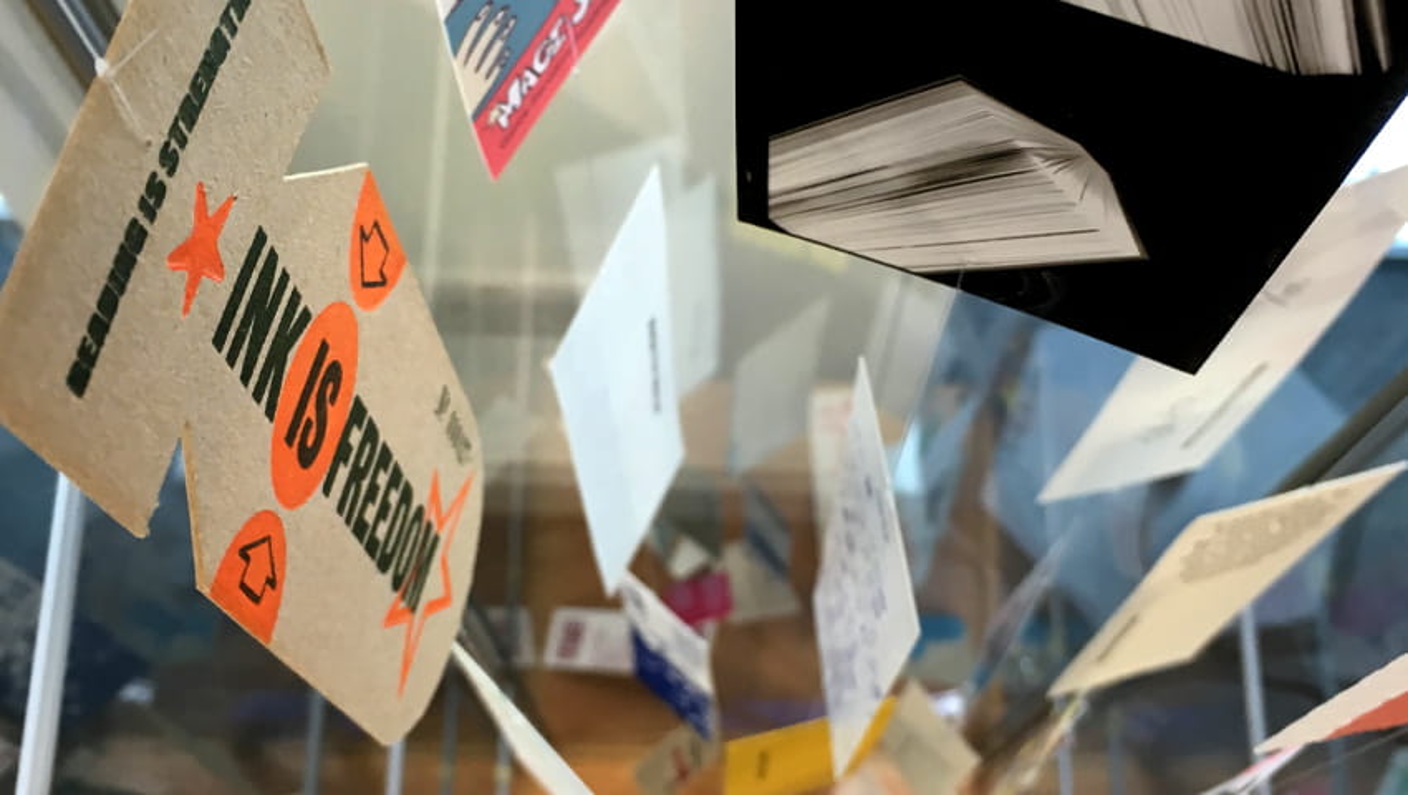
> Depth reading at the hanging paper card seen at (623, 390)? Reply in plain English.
About 0.536 meters from the camera.
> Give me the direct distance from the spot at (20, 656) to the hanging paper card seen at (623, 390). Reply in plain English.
Roughly 0.212 meters.
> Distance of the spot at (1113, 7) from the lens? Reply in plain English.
Looks like 0.304 meters.
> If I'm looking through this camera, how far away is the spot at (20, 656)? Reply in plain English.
About 0.443 meters from the camera.
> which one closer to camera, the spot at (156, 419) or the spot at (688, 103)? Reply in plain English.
I'd say the spot at (156, 419).
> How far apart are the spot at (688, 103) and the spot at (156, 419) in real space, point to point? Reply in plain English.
Just about 0.310 meters.
